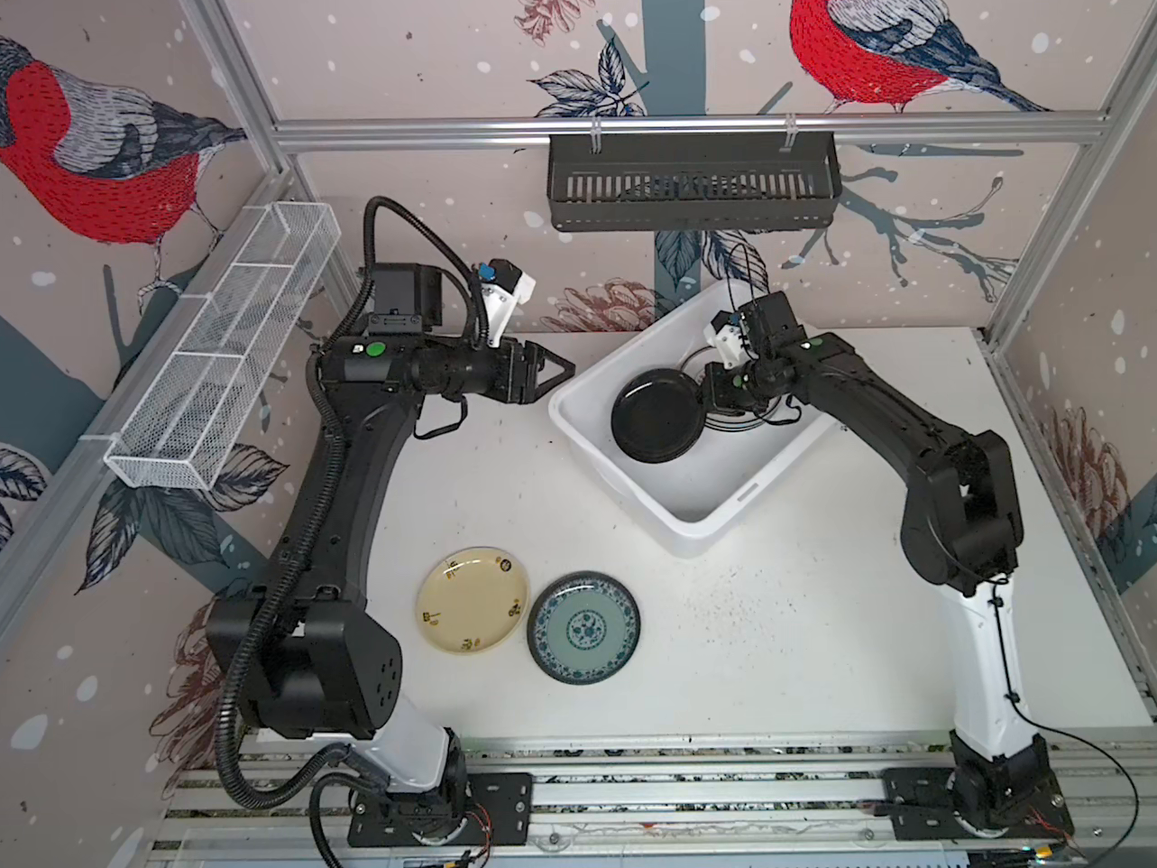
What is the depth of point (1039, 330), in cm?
117.7
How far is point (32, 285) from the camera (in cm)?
61.5
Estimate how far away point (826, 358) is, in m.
0.736
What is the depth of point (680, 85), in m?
0.936
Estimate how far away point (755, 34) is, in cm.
88.0
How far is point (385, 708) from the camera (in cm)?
48.3
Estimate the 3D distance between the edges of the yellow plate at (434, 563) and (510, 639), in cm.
15.8
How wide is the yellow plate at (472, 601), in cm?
13.7
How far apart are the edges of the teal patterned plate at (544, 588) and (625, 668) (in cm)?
15.4
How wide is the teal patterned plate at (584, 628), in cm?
14.6
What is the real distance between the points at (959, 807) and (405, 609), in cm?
72.1
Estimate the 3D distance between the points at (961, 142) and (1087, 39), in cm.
18.5
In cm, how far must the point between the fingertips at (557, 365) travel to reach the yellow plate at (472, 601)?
37.0
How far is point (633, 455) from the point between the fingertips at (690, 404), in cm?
11.4
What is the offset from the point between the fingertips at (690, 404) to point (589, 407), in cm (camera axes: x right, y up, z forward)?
-15.3, -0.4, 1.5
